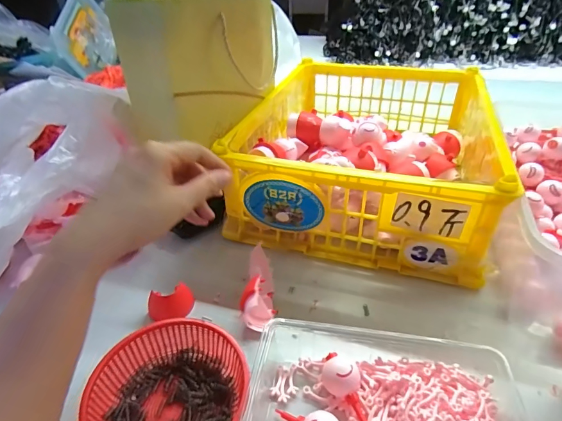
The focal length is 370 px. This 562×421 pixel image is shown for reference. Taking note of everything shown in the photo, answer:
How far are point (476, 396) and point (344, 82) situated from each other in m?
0.642

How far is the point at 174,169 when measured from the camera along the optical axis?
300mm

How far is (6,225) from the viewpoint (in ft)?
1.226

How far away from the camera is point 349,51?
1295 millimetres

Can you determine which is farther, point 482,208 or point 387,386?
point 482,208

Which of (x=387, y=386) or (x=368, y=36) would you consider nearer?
(x=387, y=386)

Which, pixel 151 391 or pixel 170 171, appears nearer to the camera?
pixel 170 171

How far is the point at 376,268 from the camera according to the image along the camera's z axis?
1.587 ft

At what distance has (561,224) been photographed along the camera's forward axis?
50.2 cm

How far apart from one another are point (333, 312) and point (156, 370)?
0.657 ft

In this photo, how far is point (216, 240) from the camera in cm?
56.8

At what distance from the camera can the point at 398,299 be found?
1.469ft

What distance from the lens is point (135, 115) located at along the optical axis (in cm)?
52.2

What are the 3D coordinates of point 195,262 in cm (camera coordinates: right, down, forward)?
(-12.7, 7.7, 55.4)

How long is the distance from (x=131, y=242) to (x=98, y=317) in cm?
27.0

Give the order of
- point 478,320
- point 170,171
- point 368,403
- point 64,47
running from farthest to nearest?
point 64,47 → point 478,320 → point 368,403 → point 170,171

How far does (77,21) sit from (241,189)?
870 mm

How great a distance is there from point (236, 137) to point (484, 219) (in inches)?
12.67

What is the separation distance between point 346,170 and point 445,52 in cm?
105.5

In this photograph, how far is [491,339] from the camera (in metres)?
0.406

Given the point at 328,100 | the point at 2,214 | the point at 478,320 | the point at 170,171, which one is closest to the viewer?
the point at 170,171

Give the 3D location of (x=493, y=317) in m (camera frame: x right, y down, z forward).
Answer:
(0.243, 0.123, 0.423)

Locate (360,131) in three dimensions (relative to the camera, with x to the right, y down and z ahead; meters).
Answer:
(0.118, -0.117, 0.549)
